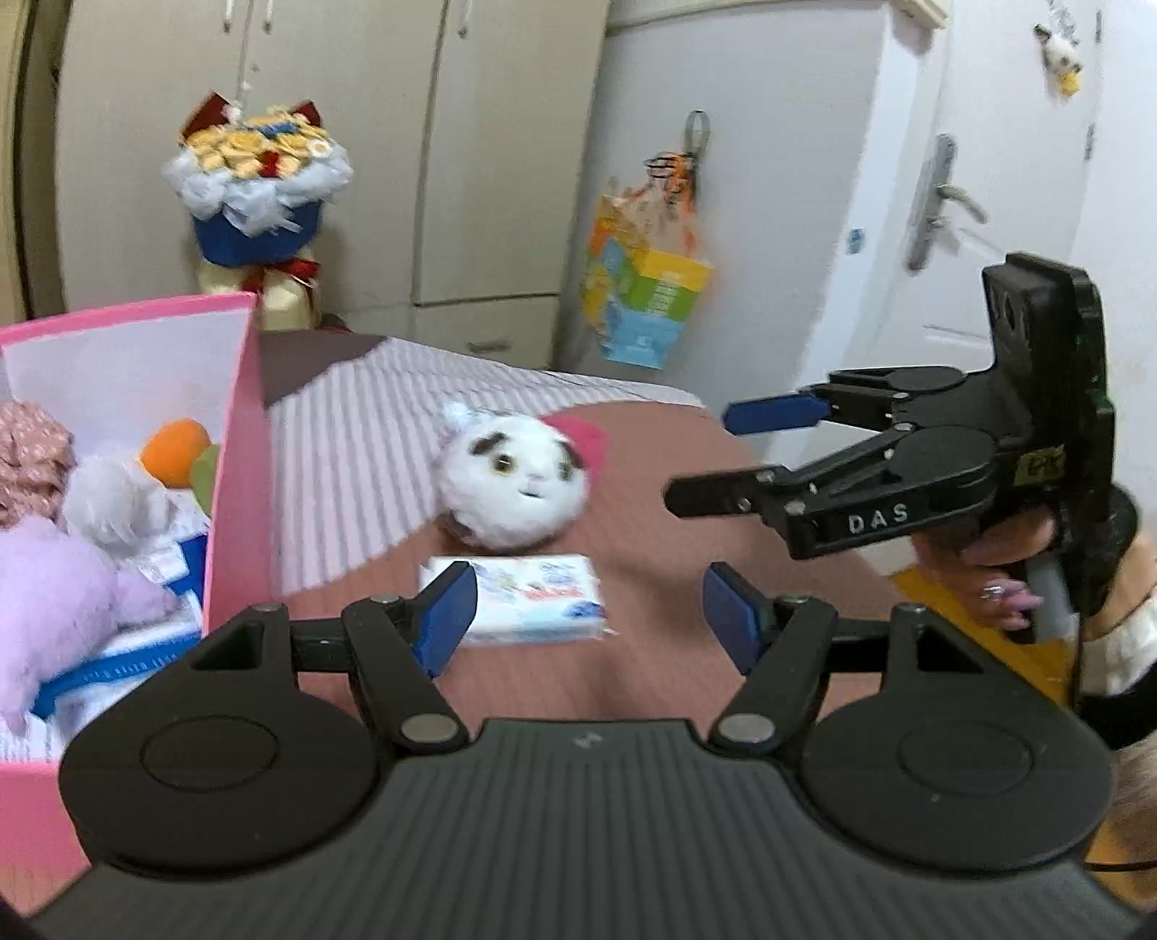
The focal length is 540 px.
Suppose the orange ball is to be moved into the white plush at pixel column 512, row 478's column of the photo. Is the needed shift toward the right?
=> Yes
Which direction, right or left from the camera's perspective, does the orange ball travel if someone pushes it directly away from the white tissue pack?
=> Left
Sweeping upward from the bottom border of the picture, would the orange ball be reached before the white tissue pack?
=> No
